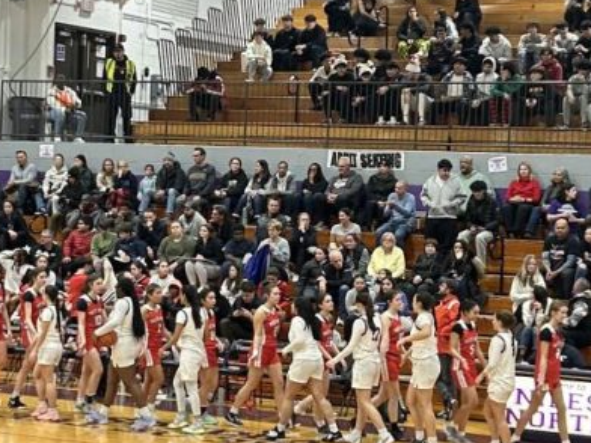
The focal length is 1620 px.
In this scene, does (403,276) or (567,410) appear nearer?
(567,410)

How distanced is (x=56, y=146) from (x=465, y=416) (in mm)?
12007

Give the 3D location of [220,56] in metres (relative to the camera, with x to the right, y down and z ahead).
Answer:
(-1.48, -3.28, 32.09)

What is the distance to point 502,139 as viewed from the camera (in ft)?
82.4

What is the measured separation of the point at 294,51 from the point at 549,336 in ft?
43.0

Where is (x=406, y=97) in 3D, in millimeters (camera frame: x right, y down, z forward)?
(1763, -1983, 25857)

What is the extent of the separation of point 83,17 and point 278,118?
14.8 ft

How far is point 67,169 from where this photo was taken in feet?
87.3

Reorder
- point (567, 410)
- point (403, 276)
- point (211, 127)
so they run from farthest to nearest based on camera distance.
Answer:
1. point (211, 127)
2. point (403, 276)
3. point (567, 410)

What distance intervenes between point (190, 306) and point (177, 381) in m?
0.86

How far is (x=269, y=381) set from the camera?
69.3 feet

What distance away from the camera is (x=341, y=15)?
97.2 ft

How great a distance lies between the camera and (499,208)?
75.1 feet

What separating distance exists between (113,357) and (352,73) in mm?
10198

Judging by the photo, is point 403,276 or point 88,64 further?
point 88,64

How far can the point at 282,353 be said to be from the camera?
1851 centimetres

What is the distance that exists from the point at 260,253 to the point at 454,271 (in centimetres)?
285

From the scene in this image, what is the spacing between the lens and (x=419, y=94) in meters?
25.8

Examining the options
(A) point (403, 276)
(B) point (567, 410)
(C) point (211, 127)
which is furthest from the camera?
(C) point (211, 127)

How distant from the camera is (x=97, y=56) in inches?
1197

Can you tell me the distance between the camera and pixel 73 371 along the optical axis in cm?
2224

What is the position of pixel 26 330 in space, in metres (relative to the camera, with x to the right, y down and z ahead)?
(-3.17, 1.28, 19.08)
